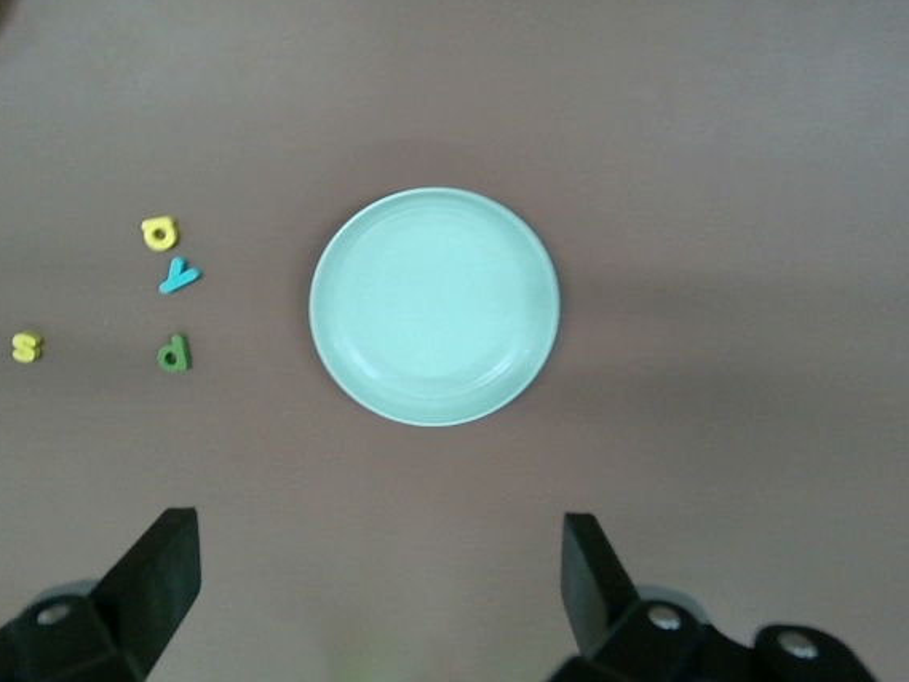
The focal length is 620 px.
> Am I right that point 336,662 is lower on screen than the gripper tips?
yes
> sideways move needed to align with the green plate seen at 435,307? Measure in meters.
0.021 m to the right
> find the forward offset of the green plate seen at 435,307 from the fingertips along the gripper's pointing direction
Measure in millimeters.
355 mm
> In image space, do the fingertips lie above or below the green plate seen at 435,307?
below
